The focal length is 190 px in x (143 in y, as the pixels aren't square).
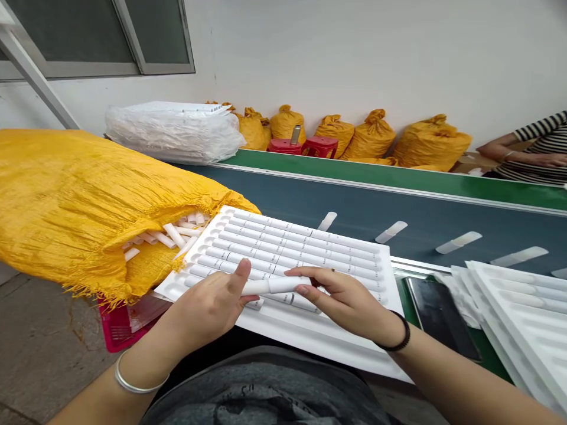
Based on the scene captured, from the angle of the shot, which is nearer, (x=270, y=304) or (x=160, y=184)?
(x=270, y=304)

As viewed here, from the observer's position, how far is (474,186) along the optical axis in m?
1.566

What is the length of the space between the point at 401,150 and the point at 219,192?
2573mm

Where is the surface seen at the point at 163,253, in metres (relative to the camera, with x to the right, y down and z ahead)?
(-0.294, 0.136, 0.407)

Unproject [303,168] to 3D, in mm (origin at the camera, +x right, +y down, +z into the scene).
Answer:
(86, -280, 926)

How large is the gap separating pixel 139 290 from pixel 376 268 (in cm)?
48.9

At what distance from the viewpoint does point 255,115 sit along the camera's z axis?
7.326ft

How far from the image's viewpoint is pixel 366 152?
7.891ft

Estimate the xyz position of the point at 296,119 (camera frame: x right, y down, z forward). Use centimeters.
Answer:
(11.9, -133.6, 207.1)

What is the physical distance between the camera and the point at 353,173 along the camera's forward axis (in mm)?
919

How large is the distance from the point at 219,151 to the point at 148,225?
21.96 inches

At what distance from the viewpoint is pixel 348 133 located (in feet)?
7.157

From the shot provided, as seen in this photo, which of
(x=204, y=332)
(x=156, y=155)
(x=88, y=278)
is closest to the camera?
(x=204, y=332)

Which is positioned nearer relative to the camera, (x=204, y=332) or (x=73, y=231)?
(x=204, y=332)

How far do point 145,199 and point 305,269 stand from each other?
18.68 inches

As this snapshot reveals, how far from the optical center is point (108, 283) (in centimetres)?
28.3

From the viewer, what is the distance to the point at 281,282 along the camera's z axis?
9.18 inches

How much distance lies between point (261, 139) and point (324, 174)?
137.3cm

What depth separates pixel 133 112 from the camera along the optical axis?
61.2 centimetres

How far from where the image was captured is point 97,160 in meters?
0.447

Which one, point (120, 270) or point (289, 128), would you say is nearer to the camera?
point (120, 270)

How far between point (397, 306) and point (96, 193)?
2.496ft

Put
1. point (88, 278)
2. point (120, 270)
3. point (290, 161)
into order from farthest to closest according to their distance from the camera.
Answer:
point (290, 161), point (120, 270), point (88, 278)
